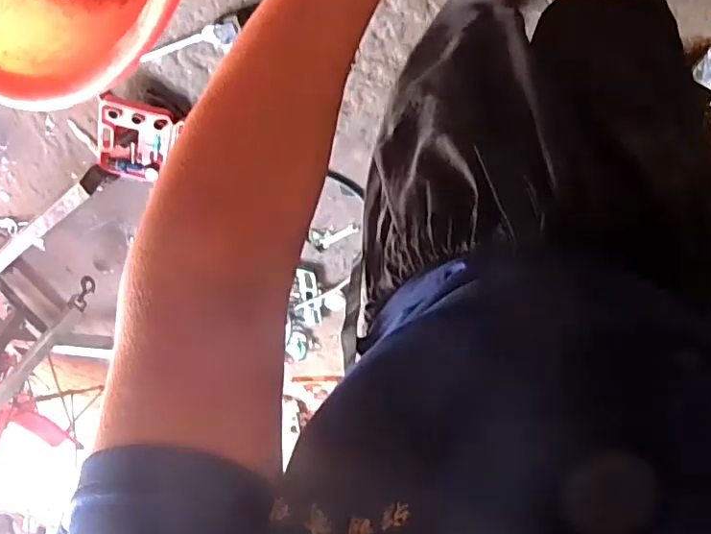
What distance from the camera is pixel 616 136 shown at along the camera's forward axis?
562 mm

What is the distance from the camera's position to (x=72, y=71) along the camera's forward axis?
0.427 meters

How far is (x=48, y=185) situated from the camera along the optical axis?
1.951m

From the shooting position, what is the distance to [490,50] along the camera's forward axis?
0.718 meters

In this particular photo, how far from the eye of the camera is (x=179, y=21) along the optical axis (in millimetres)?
1364

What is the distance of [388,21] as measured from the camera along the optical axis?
4.083 ft
